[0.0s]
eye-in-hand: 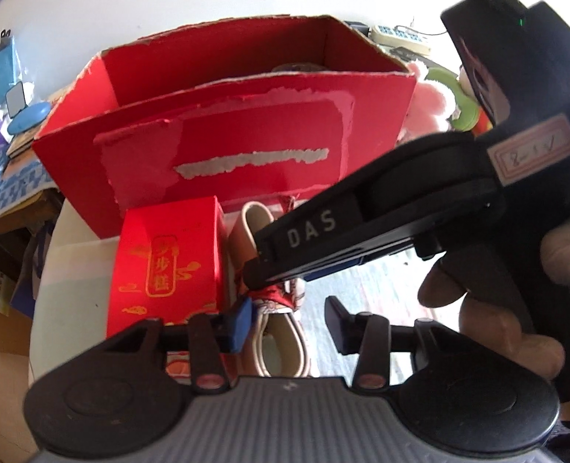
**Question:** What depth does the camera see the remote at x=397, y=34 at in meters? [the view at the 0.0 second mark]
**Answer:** 0.51 m

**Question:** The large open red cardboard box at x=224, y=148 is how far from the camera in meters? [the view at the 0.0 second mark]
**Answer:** 0.19 m

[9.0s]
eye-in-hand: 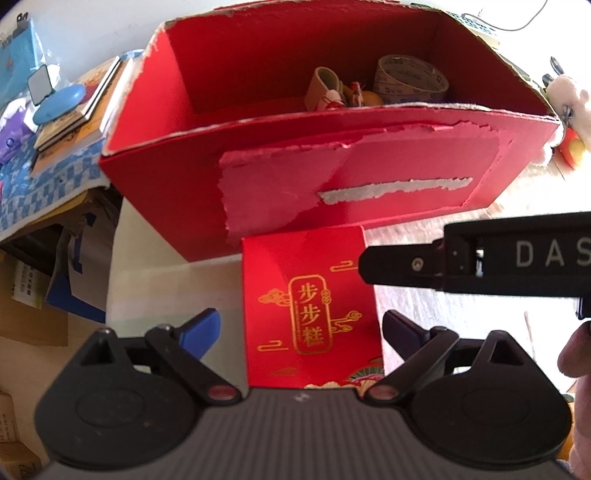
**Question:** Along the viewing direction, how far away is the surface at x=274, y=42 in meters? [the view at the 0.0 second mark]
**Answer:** 0.29 m

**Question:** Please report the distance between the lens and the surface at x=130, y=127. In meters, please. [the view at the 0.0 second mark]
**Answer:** 0.16 m

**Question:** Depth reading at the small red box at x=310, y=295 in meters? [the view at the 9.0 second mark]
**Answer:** 0.16 m

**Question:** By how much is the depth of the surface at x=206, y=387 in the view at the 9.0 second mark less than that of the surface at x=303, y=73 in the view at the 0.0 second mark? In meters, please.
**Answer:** 0.09 m

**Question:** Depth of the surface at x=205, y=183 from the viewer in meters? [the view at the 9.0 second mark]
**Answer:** 0.13 m

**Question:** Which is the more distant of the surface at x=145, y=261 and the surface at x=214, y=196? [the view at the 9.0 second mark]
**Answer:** the surface at x=145, y=261

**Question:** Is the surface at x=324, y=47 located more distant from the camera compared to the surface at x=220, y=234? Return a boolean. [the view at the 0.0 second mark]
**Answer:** true

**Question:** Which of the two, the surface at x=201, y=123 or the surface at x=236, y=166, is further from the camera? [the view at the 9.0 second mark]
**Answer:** the surface at x=201, y=123

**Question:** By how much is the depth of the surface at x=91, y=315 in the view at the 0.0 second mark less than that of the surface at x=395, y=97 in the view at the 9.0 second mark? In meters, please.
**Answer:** 0.05 m

